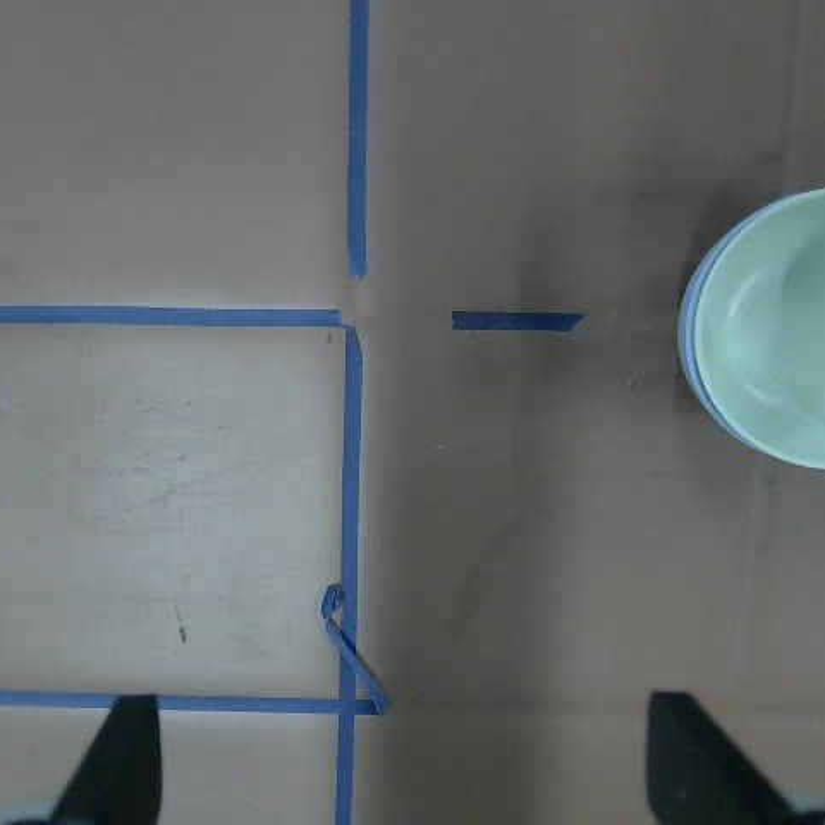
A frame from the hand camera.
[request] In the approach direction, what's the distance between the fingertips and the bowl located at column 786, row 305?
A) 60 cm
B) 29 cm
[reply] B
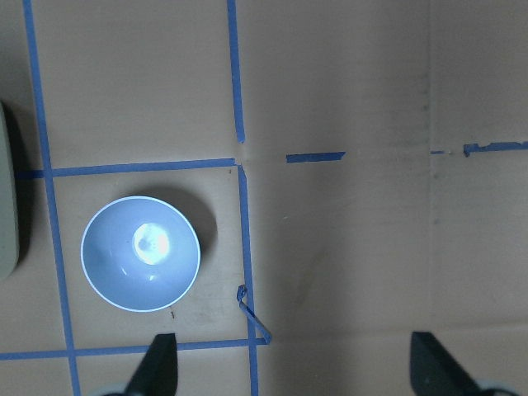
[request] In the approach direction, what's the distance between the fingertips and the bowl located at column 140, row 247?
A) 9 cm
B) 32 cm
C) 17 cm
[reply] B
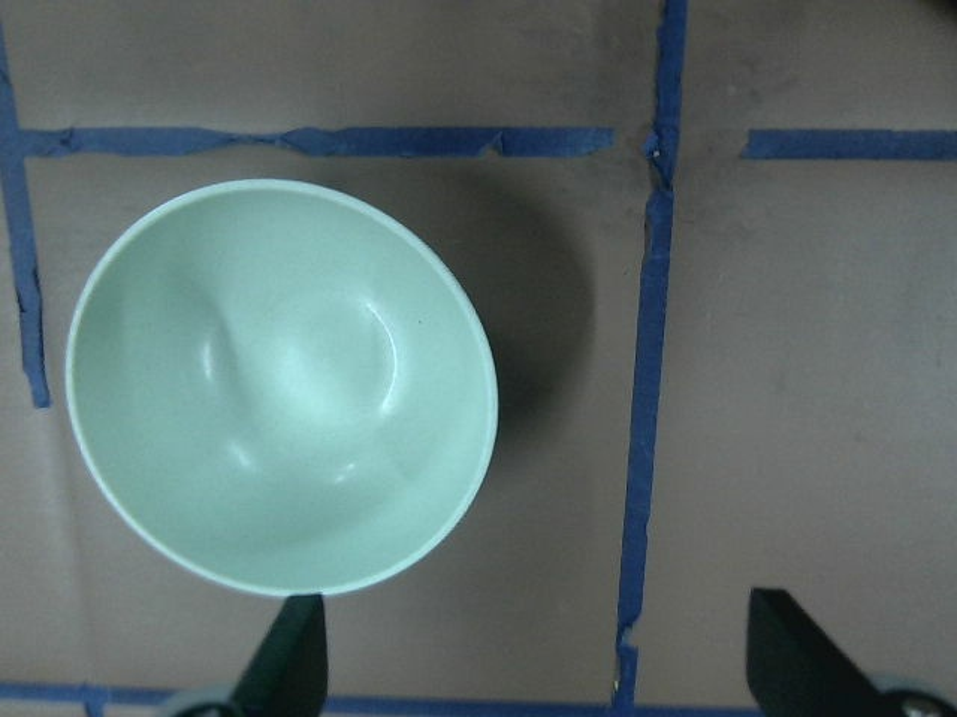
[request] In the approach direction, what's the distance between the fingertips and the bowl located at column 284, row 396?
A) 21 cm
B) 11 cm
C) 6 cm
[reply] B
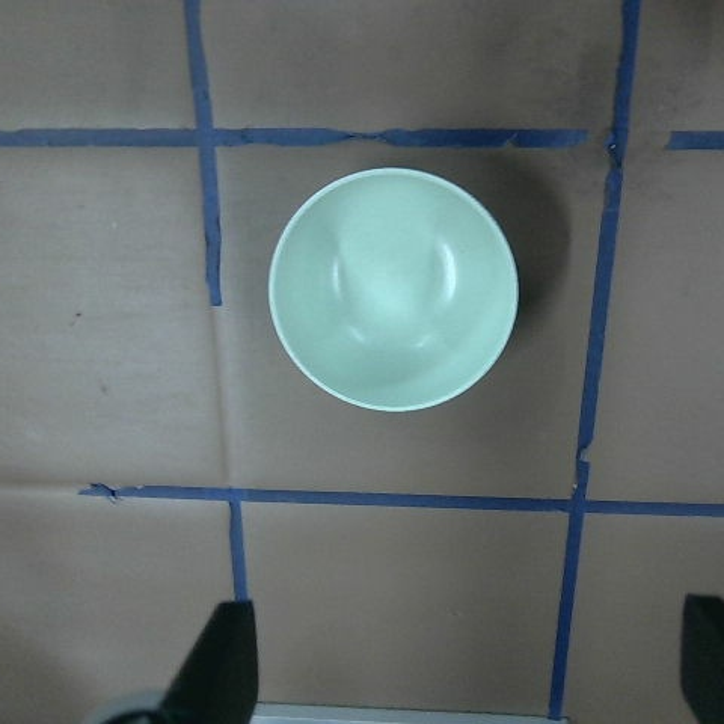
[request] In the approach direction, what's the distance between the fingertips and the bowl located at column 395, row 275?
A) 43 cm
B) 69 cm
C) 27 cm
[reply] C
